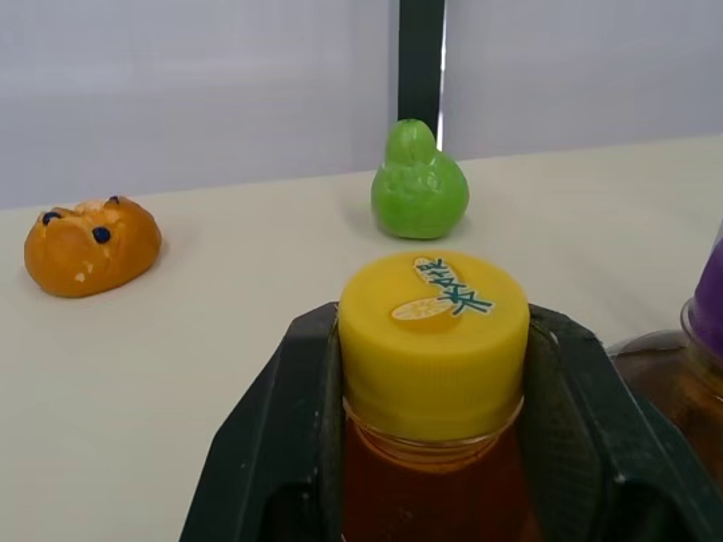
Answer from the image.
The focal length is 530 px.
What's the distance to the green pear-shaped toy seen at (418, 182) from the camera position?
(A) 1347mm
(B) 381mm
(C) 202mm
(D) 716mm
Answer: (B)
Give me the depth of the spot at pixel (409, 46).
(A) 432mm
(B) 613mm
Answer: (B)
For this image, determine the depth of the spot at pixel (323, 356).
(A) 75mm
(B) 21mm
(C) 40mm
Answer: (A)
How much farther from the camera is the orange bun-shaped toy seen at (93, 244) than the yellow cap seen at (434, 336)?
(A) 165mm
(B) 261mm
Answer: (B)
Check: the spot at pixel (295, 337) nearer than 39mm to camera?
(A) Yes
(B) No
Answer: (B)
